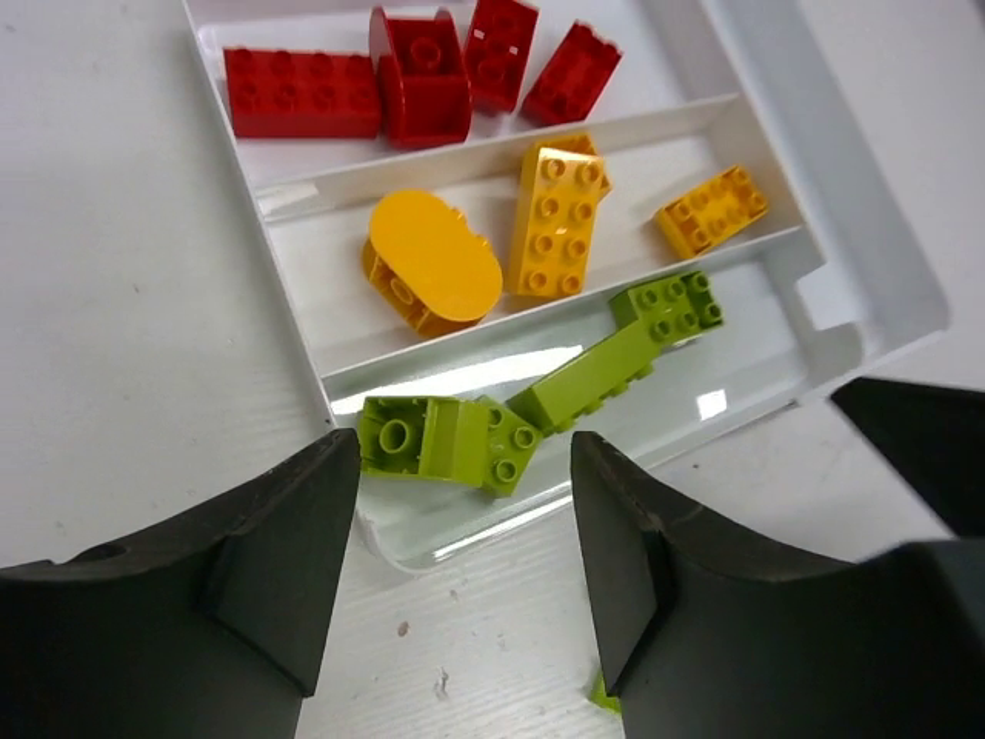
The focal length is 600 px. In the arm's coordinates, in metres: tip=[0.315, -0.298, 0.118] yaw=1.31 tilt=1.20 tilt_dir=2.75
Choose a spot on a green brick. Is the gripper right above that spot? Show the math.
Green brick: pixel (411, 438)
Going straight down, the gripper lands at: (410, 482)
Offset right in the picture ≈ 0.000 m
Offset up in the picture ≈ 0.016 m
Picture right, in the arm's axes = (cos(yaw), sin(yaw)) = (cos(1.31), sin(1.31)) = (0.258, 0.966)
Picture up, in the arm's axes = (-sin(yaw), cos(yaw)) = (-0.966, 0.258)
Move = offset right × picture right + offset up × picture up = 0.000 × (0.258, 0.966) + 0.016 × (-0.966, 0.258) = (-0.015, 0.004) m
New position = tip + move = (0.315, -0.298) + (-0.015, 0.004) = (0.300, -0.294) m
Distance to move = √((-0.015)² + 0.004²) = 0.016 m
Lined up (within 0.02 m)? 0.016 < 0.02, so yes
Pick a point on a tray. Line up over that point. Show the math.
Tray: pixel (825, 288)
Going straight down, the gripper lands at: (410, 482)
Offset right in the picture ≈ 0.243 m
Offset up in the picture ≈ 0.121 m
Picture right, in the arm's axes = (cos(yaw), sin(yaw)) = (cos(1.31), sin(1.31)) = (0.258, 0.966)
Picture up, in the arm's axes = (-sin(yaw), cos(yaw)) = (-0.966, 0.258)
Move = offset right × picture right + offset up × picture up = 0.243 × (0.258, 0.966) + 0.121 × (-0.966, 0.258) = (-0.054, 0.266) m
New position = tip + move = (0.315, -0.298) + (-0.054, 0.266) = (0.261, -0.032) m
Distance to move = √((-0.054)² + 0.266²) = 0.271 m
Already lined up (within 0.02 m)? 0.271 ≥ 0.02, so no
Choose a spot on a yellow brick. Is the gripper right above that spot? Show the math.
Yellow brick: pixel (696, 222)
Going straight down, the gripper lands at: (410, 482)
Offset right in the picture ≈ 0.144 m
Offset up in the picture ≈ 0.137 m
Picture right, in the arm's axes = (cos(yaw), sin(yaw)) = (cos(1.31), sin(1.31)) = (0.258, 0.966)
Picture up, in the arm's axes = (-sin(yaw), cos(yaw)) = (-0.966, 0.258)
Move = offset right × picture right + offset up × picture up = 0.144 × (0.258, 0.966) + 0.137 × (-0.966, 0.258) = (-0.095, 0.174) m
New position = tip + move = (0.315, -0.298) + (-0.095, 0.174) = (0.220, -0.124) m
Distance to move = √((-0.095)² + 0.174²) = 0.198 m
Lined up (within 0.02 m)? 0.198 ≥ 0.02, so no
